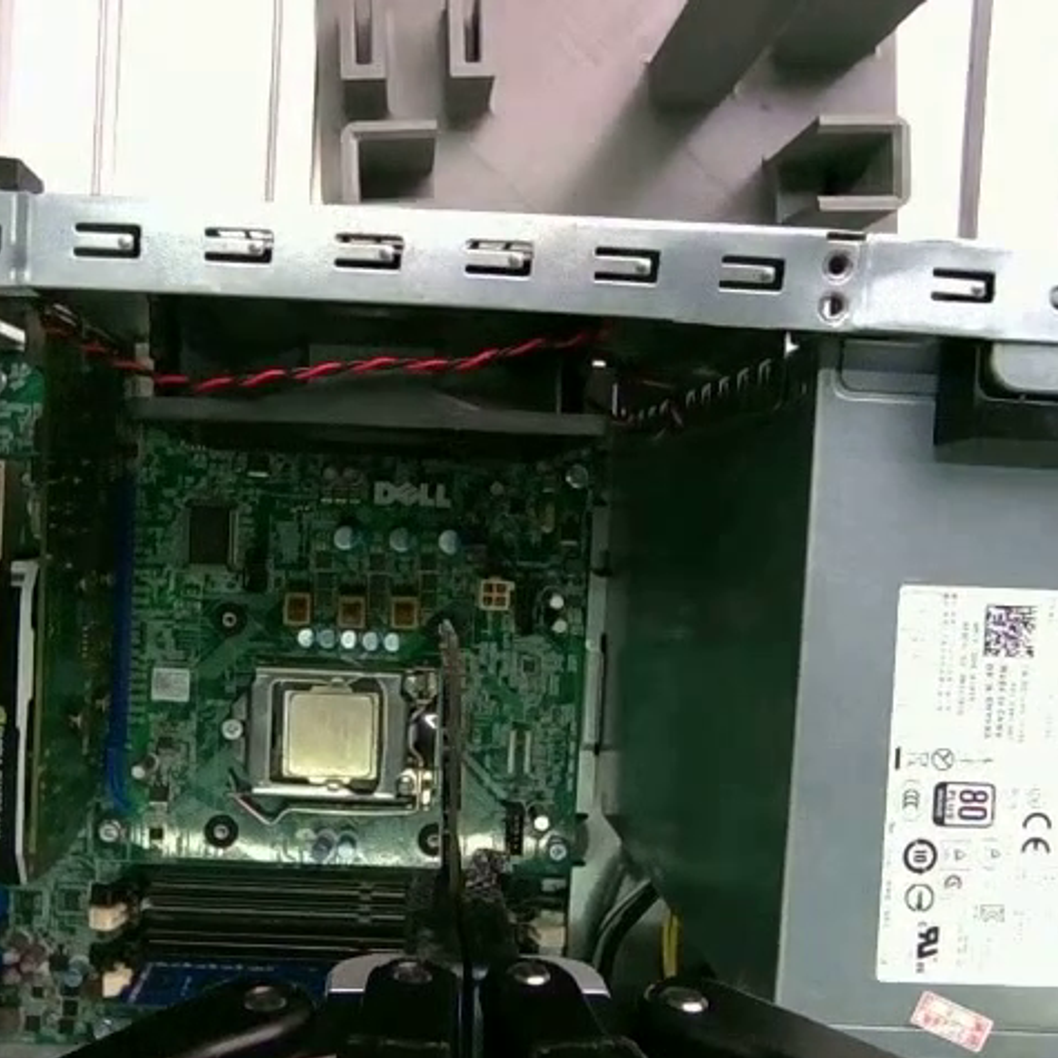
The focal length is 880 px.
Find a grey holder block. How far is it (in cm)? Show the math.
Location: (840, 177)
Endpoints: (767, 172), (907, 172)
Span in the image = 907 - 767 = 140 px
Real span: about 4.6 cm
Distance = focal length * real span / span in the image = 880 * 4.6 / 140 = 28.9 cm
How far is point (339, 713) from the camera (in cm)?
30.4
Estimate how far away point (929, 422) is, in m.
0.167
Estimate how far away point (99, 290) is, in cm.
15.2
